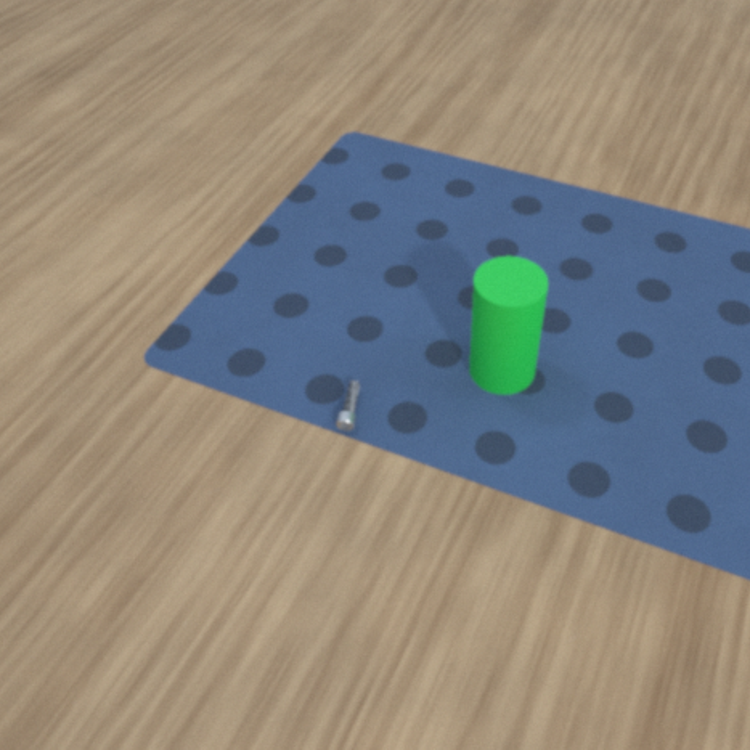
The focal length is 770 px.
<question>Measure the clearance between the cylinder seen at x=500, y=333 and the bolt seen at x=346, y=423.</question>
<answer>60 mm</answer>
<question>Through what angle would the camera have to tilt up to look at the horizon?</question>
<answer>49 deg</answer>
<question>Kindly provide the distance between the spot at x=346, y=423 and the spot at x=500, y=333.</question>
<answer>89 mm</answer>
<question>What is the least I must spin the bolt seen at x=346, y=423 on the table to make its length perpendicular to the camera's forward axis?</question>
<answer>81 deg</answer>
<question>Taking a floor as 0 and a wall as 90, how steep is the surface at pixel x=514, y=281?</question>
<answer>0 deg</answer>
